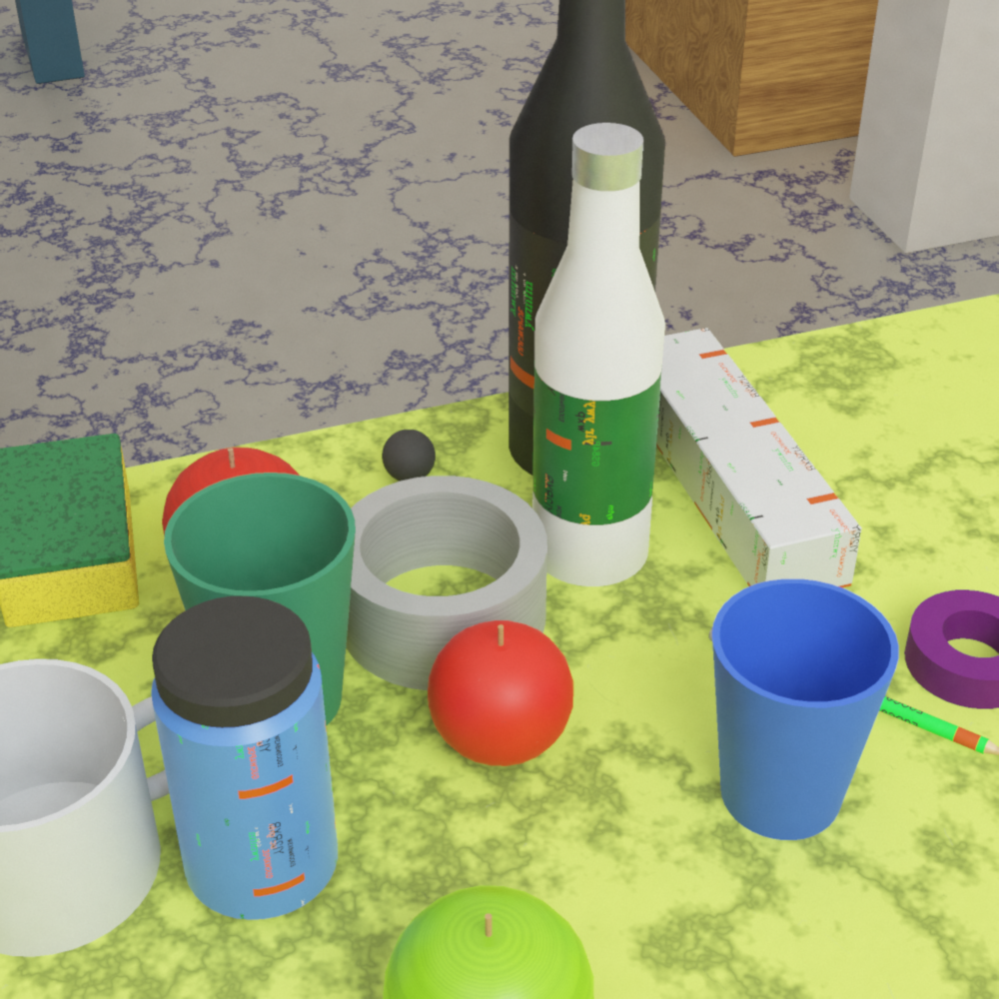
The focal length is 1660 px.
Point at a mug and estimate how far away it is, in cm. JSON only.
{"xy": [93, 838], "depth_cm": 63.8}
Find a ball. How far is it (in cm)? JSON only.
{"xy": [408, 455], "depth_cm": 87.8}
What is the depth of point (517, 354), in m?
0.864
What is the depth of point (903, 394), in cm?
96.1
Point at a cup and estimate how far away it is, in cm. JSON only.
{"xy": [786, 739], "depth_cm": 65.8}
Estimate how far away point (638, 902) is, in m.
0.683
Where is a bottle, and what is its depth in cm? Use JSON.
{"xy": [598, 374], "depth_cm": 75.1}
